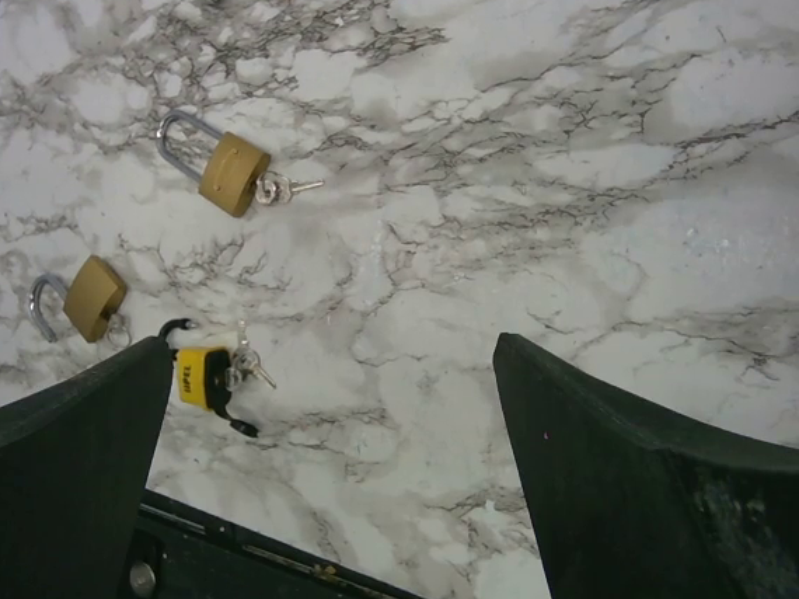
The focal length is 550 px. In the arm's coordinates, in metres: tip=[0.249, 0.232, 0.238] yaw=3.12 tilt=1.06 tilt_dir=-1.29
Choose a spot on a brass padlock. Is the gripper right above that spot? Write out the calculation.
Brass padlock: at (96, 293)
Spot straight below the gripper: (512, 340)
Error right in the image ≈ -0.366 m
Error up in the image ≈ 0.046 m
Image right, in the arm's axes = (cos(yaw), sin(yaw)) = (cos(3.12), sin(3.12)) = (-1.000, 0.022)
Image up, in the arm's axes = (-sin(yaw), cos(yaw)) = (-0.022, -1.000)
Move = error right × image right + error up × image up = -0.366 × (-1.000, 0.022) + 0.046 × (-0.022, -1.000) = (0.365, -0.054) m
New position = tip + move = (0.249, 0.232) + (0.365, -0.054) = (0.614, 0.178) m
Length of the move = √(0.365² + (-0.054)²) = 0.369 m
Lined up (within 0.02 m)? 0.369 ≥ 0.02, so no
